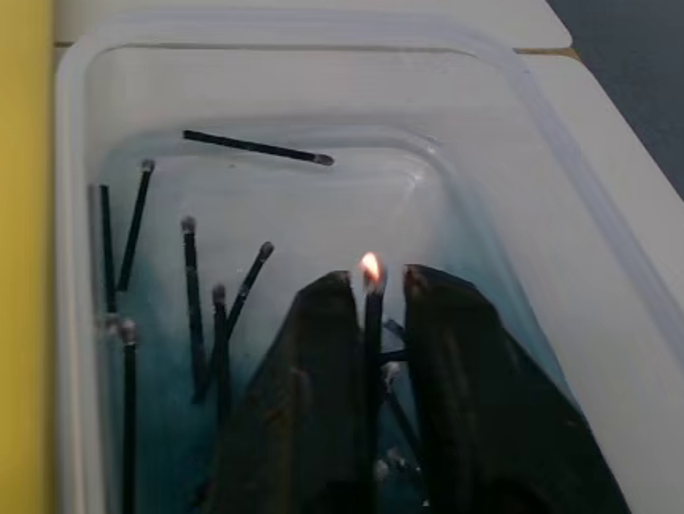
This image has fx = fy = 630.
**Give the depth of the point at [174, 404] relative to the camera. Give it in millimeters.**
159 mm

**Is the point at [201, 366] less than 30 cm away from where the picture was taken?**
Yes

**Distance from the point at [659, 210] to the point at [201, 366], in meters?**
0.198 m

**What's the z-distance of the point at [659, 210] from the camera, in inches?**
10.2 in

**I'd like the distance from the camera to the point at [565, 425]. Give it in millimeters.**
67 mm

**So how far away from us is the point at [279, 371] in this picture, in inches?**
2.8 in

